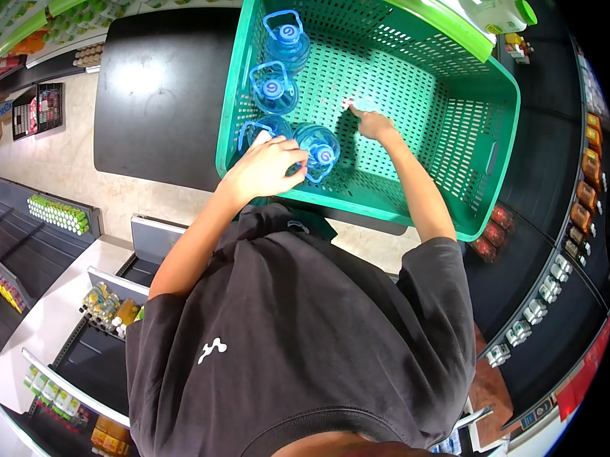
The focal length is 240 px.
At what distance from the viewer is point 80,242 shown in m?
1.25

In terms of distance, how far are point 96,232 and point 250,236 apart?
5.949ft

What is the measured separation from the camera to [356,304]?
275 millimetres

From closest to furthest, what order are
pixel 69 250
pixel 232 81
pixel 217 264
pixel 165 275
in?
pixel 232 81
pixel 165 275
pixel 217 264
pixel 69 250

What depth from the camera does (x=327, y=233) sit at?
2.028 ft

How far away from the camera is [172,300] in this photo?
30.1cm

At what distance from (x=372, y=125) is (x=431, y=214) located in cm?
25.8

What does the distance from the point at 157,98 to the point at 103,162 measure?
1.073 ft

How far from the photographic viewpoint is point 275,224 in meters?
0.51

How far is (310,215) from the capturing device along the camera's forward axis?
2.251 feet

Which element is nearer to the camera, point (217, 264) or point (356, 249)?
point (217, 264)

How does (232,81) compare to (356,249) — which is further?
(356,249)

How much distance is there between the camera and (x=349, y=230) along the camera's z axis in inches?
64.20

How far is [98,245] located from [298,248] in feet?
5.98

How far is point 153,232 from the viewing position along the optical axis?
4.264ft

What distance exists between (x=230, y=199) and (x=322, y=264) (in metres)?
0.17

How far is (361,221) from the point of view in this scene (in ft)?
2.55

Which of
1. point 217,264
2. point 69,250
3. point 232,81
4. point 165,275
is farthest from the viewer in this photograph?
point 69,250

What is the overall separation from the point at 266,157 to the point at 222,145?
0.250 ft

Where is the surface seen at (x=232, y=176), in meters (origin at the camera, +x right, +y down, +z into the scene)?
(-0.108, -0.079, 0.337)

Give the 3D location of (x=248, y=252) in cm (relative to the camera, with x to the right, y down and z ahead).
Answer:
(-8.7, 3.8, 36.0)

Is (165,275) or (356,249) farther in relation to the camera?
(356,249)

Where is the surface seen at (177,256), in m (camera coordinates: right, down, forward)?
(-0.202, 0.047, 0.333)
